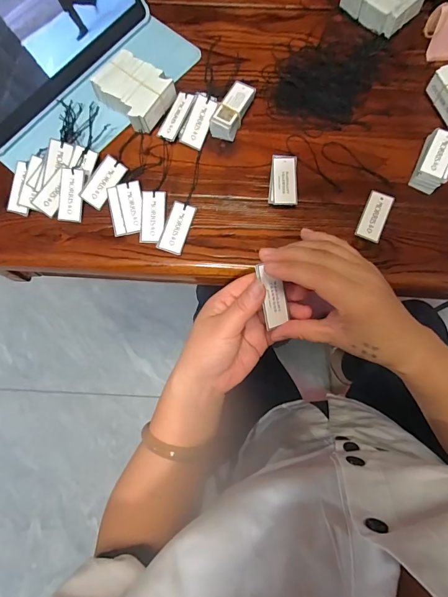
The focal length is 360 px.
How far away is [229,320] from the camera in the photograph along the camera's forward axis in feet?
0.995

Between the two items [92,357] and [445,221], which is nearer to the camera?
[445,221]

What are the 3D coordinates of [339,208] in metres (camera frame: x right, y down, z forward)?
(0.126, -0.099, 0.395)

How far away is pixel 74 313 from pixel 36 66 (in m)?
0.813

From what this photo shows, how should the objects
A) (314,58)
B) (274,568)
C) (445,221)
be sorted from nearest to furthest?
1. (274,568)
2. (445,221)
3. (314,58)

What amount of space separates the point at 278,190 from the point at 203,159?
9.7 cm

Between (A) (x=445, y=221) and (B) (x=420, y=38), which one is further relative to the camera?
(B) (x=420, y=38)

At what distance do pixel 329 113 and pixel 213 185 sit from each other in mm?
163

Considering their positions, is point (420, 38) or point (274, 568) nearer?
point (274, 568)

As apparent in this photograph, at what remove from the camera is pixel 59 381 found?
1058 millimetres

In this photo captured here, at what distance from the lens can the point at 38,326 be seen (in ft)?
3.700

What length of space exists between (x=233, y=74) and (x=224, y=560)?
0.490 meters

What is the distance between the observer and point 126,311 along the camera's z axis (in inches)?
45.03

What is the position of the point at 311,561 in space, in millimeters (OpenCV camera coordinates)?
(49, 147, 202)

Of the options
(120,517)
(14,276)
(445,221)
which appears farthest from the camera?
(14,276)

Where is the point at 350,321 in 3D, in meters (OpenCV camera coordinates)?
(0.097, 0.018, 0.277)

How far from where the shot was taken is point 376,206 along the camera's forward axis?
394mm

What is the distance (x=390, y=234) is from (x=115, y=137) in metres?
0.321

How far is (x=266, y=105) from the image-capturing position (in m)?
0.431

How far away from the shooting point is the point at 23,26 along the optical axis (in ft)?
1.307

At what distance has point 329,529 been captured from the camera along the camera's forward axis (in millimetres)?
217

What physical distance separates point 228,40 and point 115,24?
0.464 ft

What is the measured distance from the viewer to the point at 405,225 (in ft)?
1.268
